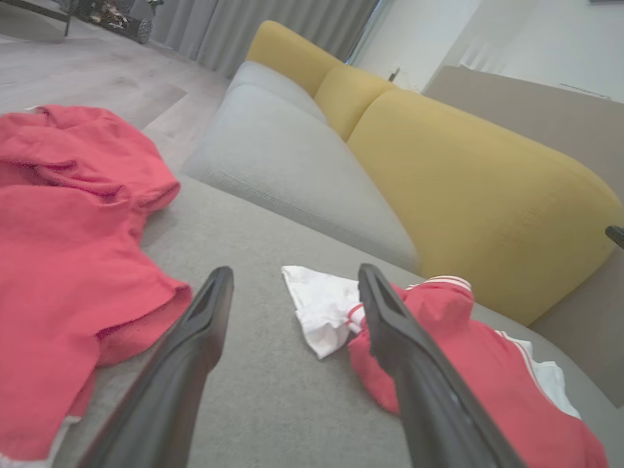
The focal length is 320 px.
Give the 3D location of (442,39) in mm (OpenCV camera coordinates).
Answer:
(730, -1084, 1832)

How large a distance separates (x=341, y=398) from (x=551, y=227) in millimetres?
638

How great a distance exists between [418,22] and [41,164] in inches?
102.92

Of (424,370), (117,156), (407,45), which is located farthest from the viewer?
(407,45)

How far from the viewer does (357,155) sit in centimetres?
146.2

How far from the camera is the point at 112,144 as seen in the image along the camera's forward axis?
277 millimetres

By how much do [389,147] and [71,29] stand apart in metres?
2.255

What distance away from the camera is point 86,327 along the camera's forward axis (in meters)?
0.164

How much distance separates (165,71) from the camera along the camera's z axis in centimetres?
234.4

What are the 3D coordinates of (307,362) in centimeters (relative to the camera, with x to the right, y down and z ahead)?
(-0.4, 10.0, 24.4)

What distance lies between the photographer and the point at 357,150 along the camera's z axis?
148.1cm

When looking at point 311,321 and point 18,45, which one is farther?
point 18,45

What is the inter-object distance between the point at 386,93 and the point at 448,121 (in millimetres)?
585

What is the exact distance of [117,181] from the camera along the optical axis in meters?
0.246

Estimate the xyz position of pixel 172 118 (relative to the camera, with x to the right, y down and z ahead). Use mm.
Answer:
(-716, -594, 1612)

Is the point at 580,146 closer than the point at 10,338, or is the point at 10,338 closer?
the point at 10,338

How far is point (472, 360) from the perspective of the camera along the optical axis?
1.133 feet

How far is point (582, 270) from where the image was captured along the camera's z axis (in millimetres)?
728

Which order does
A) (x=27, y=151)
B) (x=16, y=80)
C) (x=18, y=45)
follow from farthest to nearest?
(x=18, y=45) > (x=16, y=80) > (x=27, y=151)

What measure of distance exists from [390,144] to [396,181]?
221mm

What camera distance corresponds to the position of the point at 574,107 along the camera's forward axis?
99.2 centimetres

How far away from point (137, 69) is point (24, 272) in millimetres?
2307
